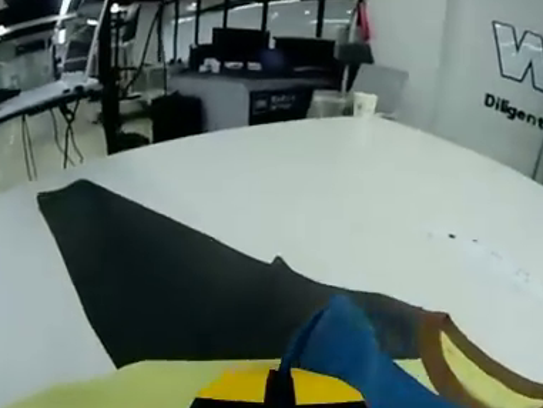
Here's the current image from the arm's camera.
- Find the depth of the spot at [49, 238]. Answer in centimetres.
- 25.4 centimetres
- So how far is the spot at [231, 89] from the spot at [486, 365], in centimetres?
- 220.4 centimetres
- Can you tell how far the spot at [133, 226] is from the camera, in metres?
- 0.284 metres
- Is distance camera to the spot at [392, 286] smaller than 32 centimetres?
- yes
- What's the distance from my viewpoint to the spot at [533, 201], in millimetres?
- 461 millimetres
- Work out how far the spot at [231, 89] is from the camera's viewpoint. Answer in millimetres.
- 2087 millimetres
